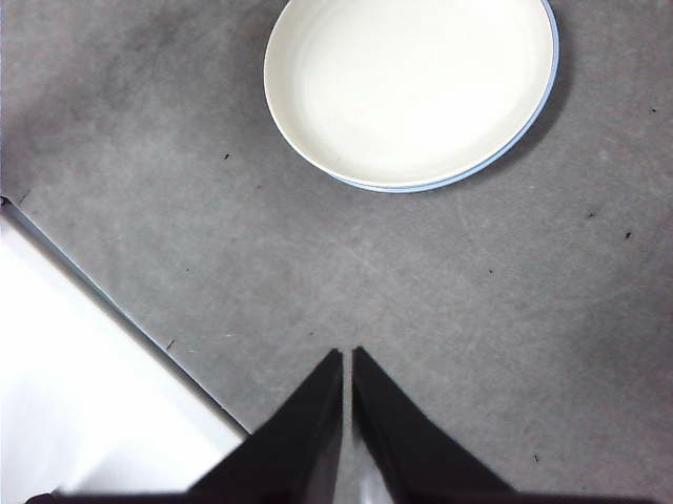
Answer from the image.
Question: What distance is the white plate at x=410, y=84 from the camera at?
Answer: 35.8cm.

Question: Figure out the depth difference between the surface at x=195, y=209 and the closer surface at x=534, y=470
Answer: 11.2cm.

Question: the depth at the blue plate at x=551, y=72?
Answer: 30.8cm.

Question: Camera distance of the surface at x=462, y=476?
Answer: 6.9cm.

Question: Next: depth of the surface at x=134, y=449 minus depth of the surface at x=506, y=431.
Answer: 6.3cm.

Question: Work out how far the surface at x=539, y=127 is from the camera's viewpoint.
Answer: 33.1cm.

Question: Quick check: how far is the blue plate at x=551, y=72 from the white plate at x=410, y=84?
Answer: 9.8cm.

Question: How far is the surface at x=620, y=146 from where the picture was taken?
Answer: 31.2cm.

